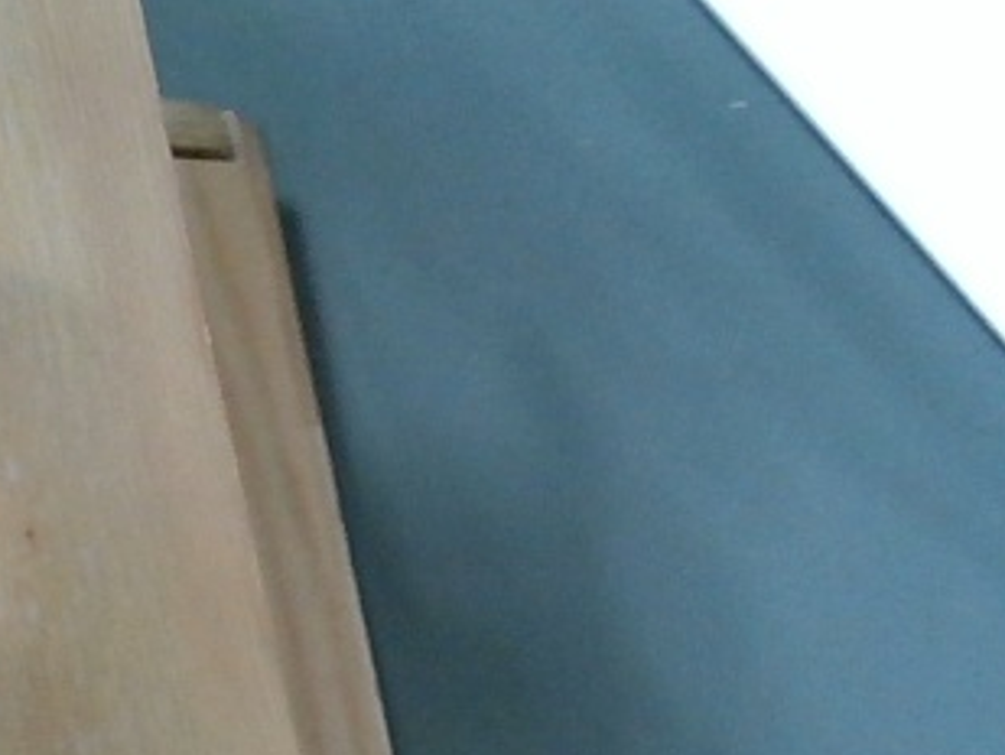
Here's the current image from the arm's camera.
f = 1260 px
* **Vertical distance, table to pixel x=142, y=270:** 7.0 in
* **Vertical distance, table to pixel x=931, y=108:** 0.0 in
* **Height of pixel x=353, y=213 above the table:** 0.0 in
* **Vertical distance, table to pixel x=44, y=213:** 7.7 in
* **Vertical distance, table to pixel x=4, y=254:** 8.1 in
